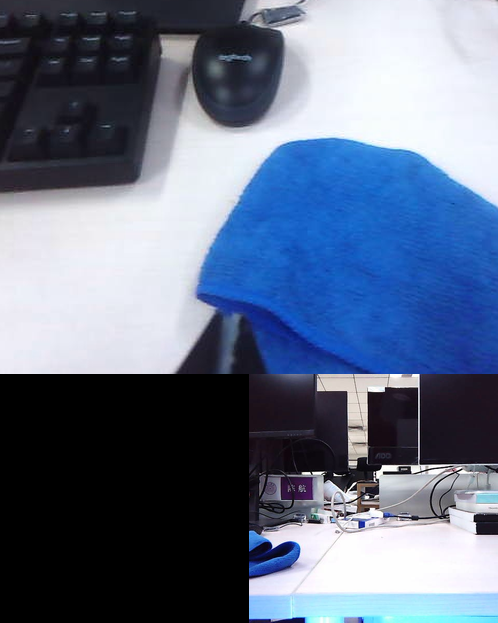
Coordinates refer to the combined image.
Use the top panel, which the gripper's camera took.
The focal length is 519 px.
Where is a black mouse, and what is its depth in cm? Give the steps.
Location: (237, 71)
Endpoints: (191, 67), (280, 80)
Span in pixels = sqrt((280 - 191)^2 + (80 - 67)^2) = 90 px
True span: about 5.7 cm
Distance = focal length * true span / span in pixels = 519 * 5.7 / 90 = 32.9 cm
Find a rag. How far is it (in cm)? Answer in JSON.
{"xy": [420, 262], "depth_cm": 22.0}
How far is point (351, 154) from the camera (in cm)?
26.3
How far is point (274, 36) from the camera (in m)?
0.360
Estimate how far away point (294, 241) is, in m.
0.229
